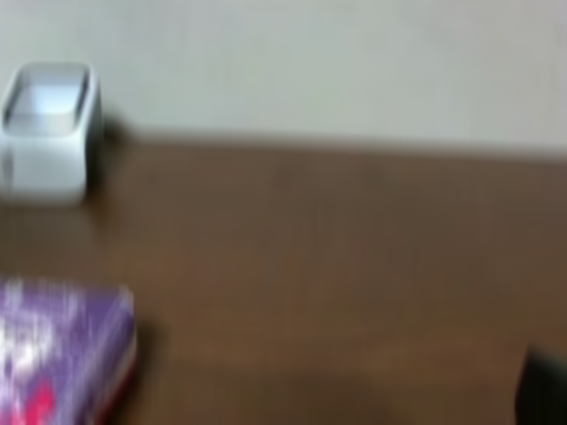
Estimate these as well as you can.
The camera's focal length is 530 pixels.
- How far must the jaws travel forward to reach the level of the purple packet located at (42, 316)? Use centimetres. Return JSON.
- {"estimate_cm": 15.0}
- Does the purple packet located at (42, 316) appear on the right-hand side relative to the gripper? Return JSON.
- {"estimate": false}
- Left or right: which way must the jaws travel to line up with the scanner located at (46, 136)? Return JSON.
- {"estimate": "left"}
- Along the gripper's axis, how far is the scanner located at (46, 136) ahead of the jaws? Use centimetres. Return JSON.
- {"estimate_cm": 37.6}
